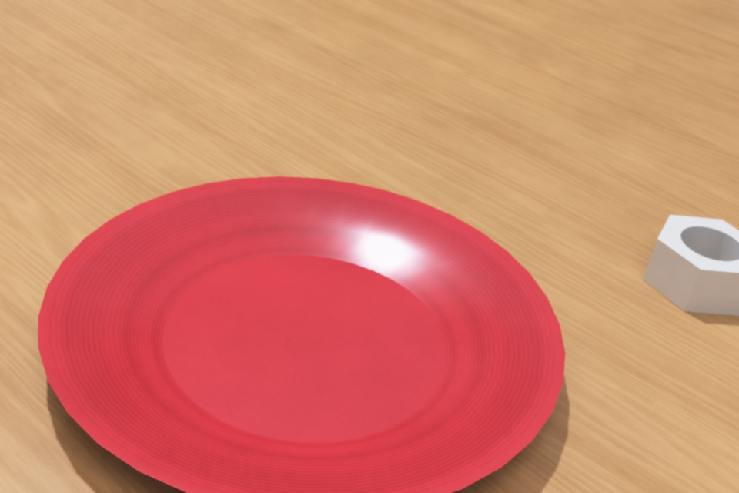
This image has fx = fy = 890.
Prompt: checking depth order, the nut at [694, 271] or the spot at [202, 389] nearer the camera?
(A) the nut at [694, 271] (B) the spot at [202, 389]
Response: B

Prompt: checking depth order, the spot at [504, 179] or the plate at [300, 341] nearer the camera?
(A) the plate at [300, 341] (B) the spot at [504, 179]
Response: A

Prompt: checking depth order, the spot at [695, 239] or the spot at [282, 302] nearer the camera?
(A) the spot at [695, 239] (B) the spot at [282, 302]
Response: B

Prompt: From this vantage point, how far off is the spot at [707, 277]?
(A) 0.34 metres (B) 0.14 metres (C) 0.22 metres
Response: A

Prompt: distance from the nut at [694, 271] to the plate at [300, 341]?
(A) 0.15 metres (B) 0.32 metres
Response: A

